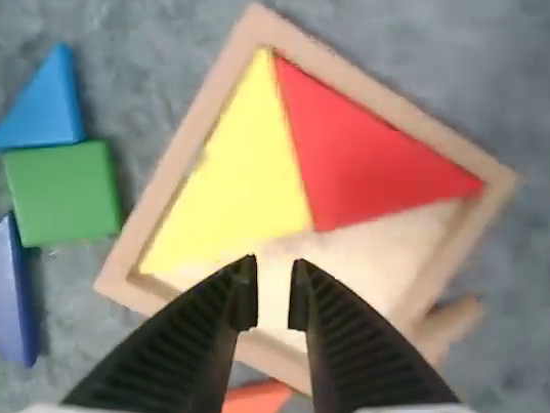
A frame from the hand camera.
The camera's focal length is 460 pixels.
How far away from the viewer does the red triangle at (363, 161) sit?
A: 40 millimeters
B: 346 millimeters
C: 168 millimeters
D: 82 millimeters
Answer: C
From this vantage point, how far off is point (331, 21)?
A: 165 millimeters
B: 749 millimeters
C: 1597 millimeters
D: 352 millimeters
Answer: A
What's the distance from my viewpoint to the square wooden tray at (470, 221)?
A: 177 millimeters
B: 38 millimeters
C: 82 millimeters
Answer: A
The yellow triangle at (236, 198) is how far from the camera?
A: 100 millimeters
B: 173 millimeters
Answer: B
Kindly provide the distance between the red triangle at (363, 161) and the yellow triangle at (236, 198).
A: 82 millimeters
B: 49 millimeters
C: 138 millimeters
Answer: B
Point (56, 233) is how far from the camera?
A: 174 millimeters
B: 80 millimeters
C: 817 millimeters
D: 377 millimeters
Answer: A
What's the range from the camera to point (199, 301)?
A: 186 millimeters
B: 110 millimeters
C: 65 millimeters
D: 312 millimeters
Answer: B
